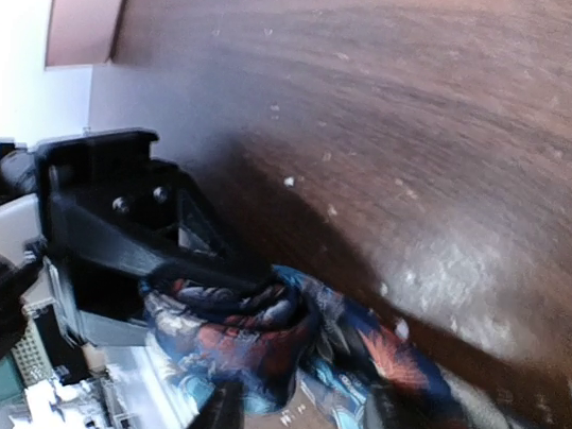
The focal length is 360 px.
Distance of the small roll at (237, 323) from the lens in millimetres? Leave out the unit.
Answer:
99
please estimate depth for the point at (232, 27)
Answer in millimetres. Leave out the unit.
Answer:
144
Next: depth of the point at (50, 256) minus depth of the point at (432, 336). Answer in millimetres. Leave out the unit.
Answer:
52
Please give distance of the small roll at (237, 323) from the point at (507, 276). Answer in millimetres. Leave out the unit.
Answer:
72
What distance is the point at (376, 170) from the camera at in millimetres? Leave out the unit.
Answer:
93
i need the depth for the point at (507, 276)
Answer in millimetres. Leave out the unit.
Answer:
67
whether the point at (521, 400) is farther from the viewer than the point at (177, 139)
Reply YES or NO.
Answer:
NO
